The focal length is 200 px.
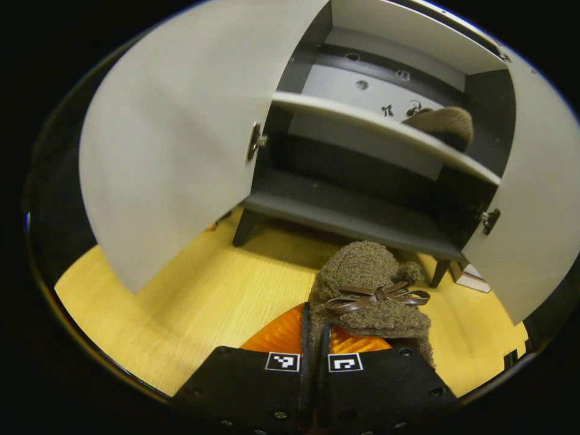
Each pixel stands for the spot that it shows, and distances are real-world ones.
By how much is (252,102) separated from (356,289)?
9.88 inches

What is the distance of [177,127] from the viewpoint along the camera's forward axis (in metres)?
0.12

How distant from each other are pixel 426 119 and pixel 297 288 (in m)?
0.41

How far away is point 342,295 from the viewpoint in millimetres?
113

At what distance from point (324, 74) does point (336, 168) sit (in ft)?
1.08

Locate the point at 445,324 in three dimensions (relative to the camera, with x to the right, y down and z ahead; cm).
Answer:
(28.1, 23.5, 22.1)

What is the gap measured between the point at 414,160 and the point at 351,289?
1.671 ft

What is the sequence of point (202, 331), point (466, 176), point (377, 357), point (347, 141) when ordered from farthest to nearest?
1. point (347, 141)
2. point (466, 176)
3. point (202, 331)
4. point (377, 357)

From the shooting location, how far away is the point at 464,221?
0.29 meters

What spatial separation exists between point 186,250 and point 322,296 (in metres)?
0.28

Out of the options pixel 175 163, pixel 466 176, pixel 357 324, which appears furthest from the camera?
pixel 466 176

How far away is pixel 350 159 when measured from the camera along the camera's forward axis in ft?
1.63

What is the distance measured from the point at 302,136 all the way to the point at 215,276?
1.448 ft

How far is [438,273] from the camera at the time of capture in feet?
1.01

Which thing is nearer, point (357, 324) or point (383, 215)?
point (357, 324)

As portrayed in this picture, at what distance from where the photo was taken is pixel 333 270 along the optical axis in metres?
0.14

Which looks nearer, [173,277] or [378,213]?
[173,277]

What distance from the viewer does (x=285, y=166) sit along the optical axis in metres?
0.55

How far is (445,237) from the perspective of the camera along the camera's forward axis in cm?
32.3

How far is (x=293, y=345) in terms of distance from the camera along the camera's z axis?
81 millimetres

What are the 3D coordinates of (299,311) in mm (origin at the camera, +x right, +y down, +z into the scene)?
(4, 76, 123)

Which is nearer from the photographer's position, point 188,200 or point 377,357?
point 377,357

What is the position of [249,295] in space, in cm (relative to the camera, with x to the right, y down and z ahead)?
(-6.4, 12.9, 26.0)
